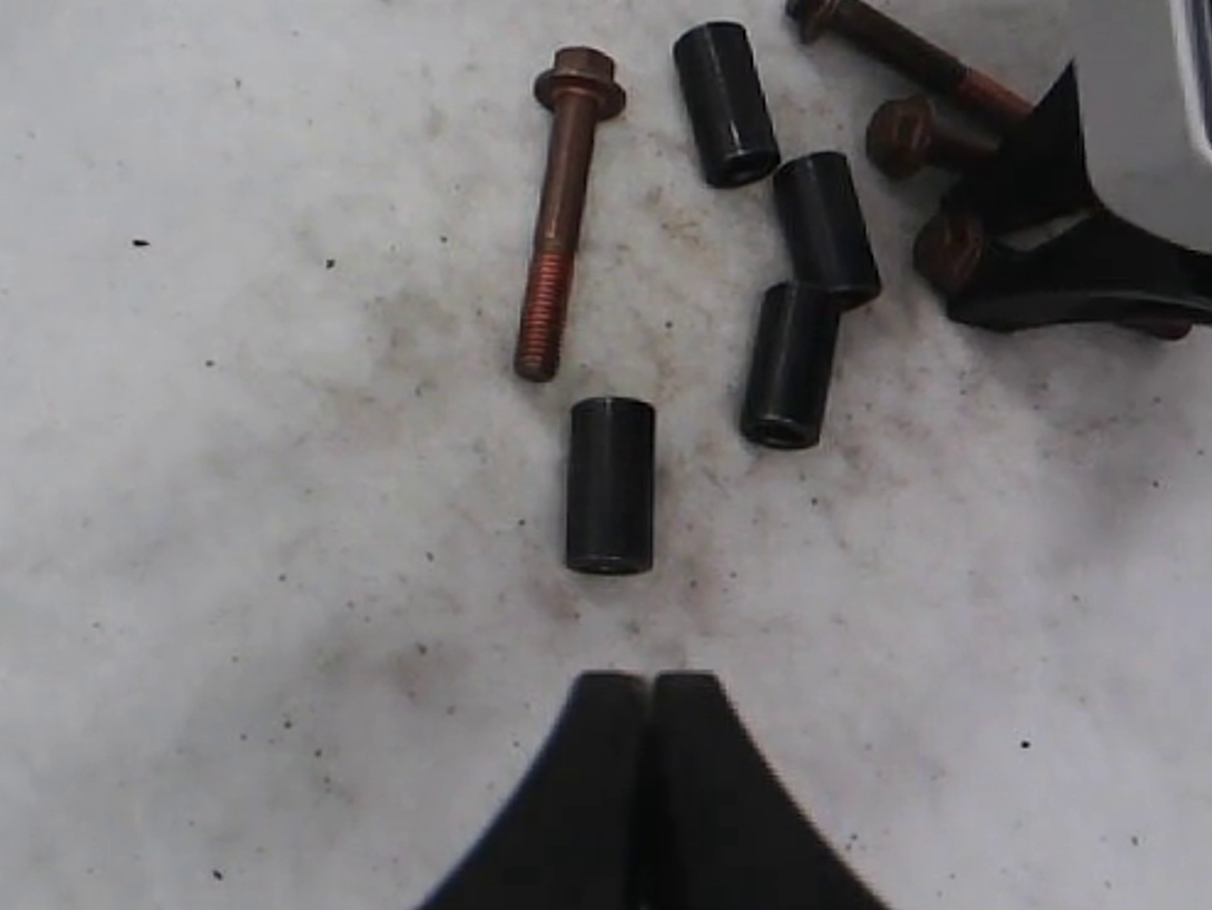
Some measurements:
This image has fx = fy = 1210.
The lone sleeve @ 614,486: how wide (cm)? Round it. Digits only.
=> 2
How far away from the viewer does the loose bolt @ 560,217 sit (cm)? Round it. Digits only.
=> 26
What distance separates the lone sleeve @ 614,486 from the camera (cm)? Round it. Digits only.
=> 24
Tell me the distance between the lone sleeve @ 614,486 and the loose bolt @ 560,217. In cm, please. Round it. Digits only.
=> 6
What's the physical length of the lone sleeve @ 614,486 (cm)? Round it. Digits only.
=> 4
